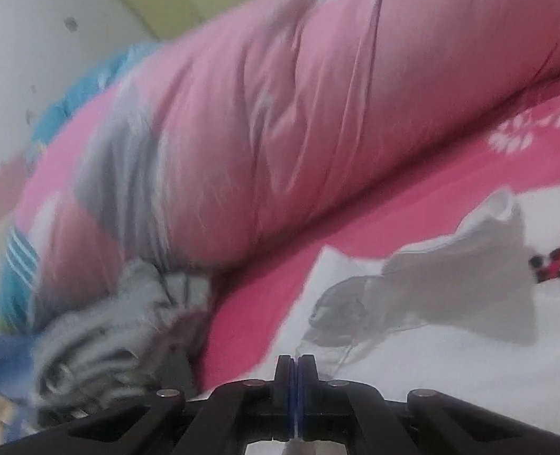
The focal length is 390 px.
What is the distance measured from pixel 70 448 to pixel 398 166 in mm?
351

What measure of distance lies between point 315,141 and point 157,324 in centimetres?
22.2

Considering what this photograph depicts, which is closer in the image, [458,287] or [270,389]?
[270,389]

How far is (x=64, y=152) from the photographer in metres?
0.509

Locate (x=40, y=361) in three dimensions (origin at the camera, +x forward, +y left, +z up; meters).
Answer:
(0.334, 0.247, -0.129)

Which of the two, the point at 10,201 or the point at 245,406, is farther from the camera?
the point at 10,201

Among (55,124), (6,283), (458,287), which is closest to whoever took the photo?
(458,287)

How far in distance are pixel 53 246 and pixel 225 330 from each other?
0.248 metres

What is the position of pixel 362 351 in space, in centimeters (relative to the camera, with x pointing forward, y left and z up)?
(18.1, -4.0, -5.9)

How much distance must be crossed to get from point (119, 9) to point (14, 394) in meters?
2.219

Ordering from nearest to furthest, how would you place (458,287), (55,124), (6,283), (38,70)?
(458,287), (6,283), (55,124), (38,70)

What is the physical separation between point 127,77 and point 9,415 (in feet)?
1.539

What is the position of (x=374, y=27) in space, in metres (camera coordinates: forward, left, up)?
(0.297, -0.076, 0.170)

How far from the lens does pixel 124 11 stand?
1939mm

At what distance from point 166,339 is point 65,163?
312 millimetres

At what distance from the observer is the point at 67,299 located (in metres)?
0.463

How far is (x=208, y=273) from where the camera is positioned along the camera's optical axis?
0.439m

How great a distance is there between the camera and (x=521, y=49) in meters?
0.279

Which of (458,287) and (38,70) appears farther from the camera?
(38,70)

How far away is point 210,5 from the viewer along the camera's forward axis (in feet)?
5.775

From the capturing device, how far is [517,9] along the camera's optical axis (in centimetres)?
26.0

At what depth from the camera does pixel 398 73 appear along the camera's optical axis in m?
0.302

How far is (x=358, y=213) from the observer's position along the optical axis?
0.363m
